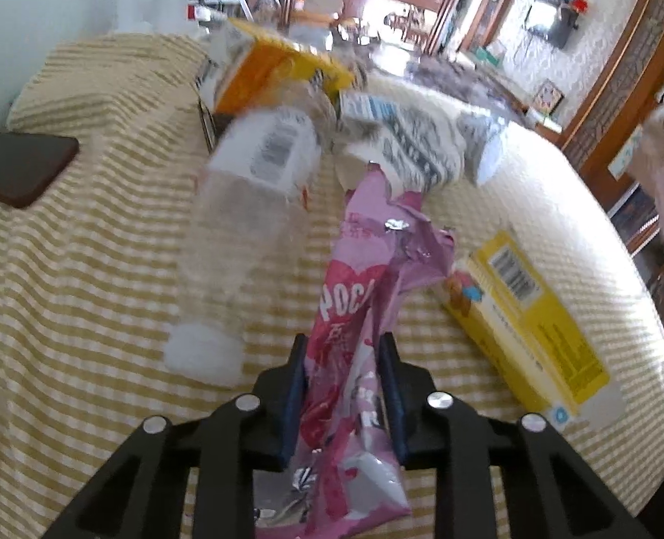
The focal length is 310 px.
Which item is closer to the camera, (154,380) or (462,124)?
(154,380)

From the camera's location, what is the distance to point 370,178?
12.1cm

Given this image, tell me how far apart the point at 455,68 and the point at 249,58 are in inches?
25.04

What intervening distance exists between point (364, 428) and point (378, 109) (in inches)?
9.24

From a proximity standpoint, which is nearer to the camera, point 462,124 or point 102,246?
point 102,246

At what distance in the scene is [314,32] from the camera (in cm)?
50.6

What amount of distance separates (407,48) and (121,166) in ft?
2.23

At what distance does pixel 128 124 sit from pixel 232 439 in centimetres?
26.2

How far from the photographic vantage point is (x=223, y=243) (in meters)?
0.12

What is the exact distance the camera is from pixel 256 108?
15.8 cm

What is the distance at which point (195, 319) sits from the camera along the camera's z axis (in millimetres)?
115

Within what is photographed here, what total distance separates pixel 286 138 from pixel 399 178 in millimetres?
71

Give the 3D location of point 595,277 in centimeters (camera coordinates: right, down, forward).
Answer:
(26.8, 1.0, 23.7)

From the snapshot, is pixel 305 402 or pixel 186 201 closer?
pixel 305 402

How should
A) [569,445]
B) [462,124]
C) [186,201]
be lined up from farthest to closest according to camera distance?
[462,124] > [186,201] > [569,445]

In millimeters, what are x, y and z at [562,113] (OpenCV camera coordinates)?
(2085, -1422, 2017)

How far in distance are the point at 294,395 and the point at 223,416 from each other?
22 mm

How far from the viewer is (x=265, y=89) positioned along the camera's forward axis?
170mm

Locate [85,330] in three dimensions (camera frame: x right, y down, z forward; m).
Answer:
(-0.124, 0.031, 0.119)

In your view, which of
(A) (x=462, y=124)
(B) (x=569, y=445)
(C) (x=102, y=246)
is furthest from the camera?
(A) (x=462, y=124)

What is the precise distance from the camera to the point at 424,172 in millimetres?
187

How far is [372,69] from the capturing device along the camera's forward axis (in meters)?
0.41

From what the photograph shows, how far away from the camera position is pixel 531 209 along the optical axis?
0.27 meters
